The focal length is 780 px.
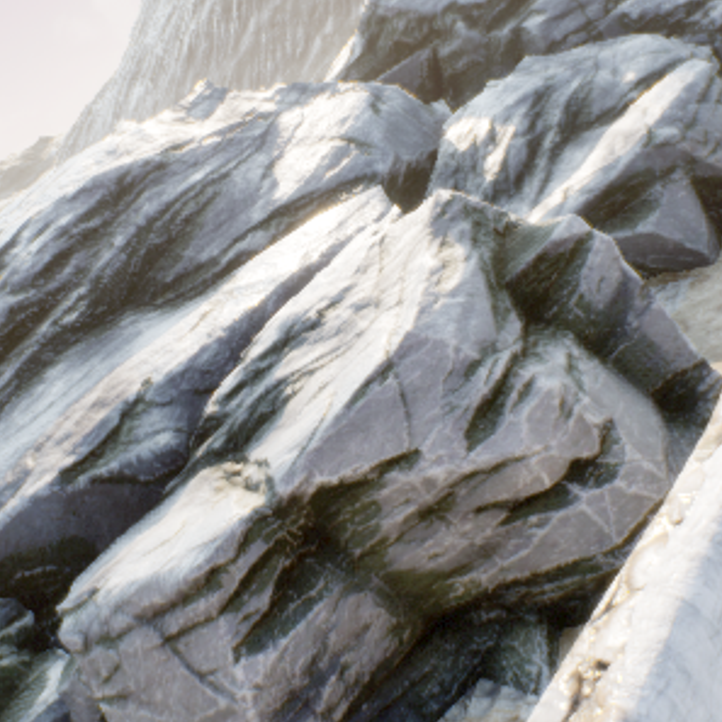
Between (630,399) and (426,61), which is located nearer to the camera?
(630,399)

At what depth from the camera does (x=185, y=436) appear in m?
10.7

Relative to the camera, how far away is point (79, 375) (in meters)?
13.7

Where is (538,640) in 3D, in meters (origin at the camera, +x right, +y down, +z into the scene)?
(1.55, 2.41, 7.65)

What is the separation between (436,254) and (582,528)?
10.2 ft

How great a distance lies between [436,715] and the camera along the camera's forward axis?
7.75 metres

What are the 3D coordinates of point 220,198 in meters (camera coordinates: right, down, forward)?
(-3.14, -3.65, 16.67)

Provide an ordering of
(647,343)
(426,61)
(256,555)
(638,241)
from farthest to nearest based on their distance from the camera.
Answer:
(426,61)
(638,241)
(647,343)
(256,555)

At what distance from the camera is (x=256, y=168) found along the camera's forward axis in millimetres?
16899

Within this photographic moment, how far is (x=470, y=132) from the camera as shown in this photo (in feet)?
54.2

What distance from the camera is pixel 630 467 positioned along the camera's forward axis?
7333 millimetres

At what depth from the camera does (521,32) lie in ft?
64.1

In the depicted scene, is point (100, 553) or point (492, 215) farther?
point (100, 553)

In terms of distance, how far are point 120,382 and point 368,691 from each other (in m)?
6.17

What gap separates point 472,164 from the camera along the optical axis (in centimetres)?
1575

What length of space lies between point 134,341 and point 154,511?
4.16 m

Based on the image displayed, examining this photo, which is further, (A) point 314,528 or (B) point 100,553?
(B) point 100,553

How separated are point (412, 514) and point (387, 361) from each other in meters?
1.38

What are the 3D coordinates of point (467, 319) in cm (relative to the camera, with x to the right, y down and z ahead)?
(101, -45, 767)

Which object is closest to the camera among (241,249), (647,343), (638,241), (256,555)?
(256,555)

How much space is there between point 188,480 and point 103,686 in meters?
2.61

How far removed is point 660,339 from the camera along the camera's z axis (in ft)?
30.1

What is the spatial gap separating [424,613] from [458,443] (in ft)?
6.07
